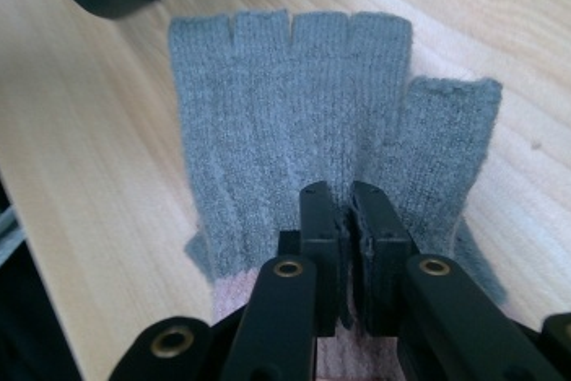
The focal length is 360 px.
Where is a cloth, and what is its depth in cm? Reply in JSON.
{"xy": [303, 111], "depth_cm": 10.8}
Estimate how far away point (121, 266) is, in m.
0.177
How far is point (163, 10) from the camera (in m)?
0.212
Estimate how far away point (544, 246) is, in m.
0.146
